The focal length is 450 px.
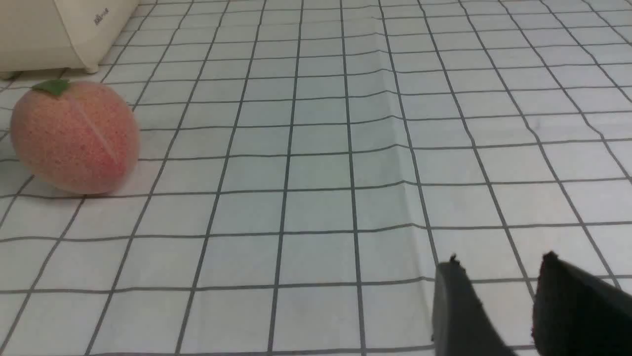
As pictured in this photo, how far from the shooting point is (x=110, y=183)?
29.3cm

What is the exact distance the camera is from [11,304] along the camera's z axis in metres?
0.251

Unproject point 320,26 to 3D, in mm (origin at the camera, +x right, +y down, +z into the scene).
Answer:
(-5, -180, 507)

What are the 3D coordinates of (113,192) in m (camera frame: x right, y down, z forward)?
(-0.148, 0.004, 0.315)

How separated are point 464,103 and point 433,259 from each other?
0.172 meters

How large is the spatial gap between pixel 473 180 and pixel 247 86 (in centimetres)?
22.5

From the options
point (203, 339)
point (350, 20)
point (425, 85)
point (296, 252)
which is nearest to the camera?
point (203, 339)

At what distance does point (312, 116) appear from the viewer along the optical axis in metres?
0.375

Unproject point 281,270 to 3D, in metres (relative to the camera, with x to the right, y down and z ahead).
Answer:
(-0.025, 0.049, 0.260)

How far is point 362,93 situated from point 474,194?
0.147m

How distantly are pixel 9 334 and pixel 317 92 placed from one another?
28.4cm

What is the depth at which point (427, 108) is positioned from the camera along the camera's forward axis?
0.378m

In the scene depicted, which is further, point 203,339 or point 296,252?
point 296,252

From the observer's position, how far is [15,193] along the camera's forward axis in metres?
0.319

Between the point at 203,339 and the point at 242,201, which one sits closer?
the point at 203,339

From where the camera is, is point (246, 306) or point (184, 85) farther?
point (184, 85)

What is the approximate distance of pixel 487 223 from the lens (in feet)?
0.919

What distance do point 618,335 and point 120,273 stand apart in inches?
9.97

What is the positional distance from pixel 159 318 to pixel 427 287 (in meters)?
0.146

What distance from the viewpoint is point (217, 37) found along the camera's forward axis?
1.638 feet

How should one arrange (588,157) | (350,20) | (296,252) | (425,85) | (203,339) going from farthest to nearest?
(350,20) > (425,85) > (588,157) > (296,252) > (203,339)

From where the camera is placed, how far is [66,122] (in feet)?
0.869

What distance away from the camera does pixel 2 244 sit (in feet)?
0.930
